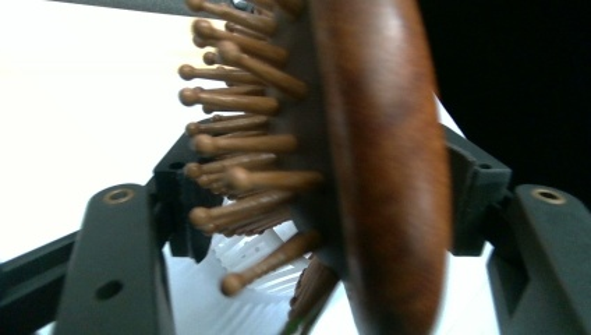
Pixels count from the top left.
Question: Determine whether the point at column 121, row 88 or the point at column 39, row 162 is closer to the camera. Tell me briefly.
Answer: It's the point at column 39, row 162.

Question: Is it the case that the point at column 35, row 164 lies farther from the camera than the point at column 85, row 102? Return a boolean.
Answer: false

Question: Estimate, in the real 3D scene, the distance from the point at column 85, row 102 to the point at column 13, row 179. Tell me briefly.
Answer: Roughly 66 millimeters in a straight line.

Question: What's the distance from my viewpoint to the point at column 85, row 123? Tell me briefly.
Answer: About 199 millimeters from the camera.

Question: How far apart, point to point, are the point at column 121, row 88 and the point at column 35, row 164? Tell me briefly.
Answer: My estimate is 80 millimeters.

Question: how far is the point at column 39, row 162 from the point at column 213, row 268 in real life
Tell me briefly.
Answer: Roughly 120 millimeters.

